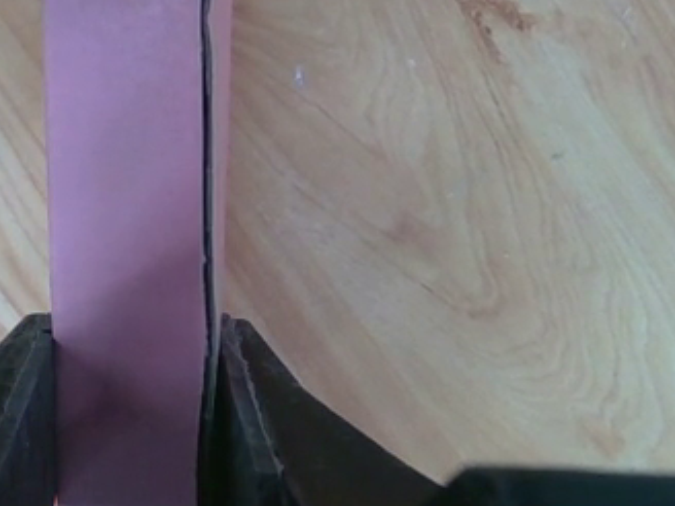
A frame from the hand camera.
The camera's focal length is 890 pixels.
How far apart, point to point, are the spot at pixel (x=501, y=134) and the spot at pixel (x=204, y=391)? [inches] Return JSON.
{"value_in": 4.5}

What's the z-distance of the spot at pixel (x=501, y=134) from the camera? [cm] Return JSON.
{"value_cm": 21.5}

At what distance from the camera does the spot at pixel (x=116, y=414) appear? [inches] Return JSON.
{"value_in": 4.9}

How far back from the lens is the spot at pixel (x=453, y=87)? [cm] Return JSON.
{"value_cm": 21.0}

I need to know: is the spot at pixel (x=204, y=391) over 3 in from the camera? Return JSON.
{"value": true}

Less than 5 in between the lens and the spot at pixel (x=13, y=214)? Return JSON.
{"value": false}

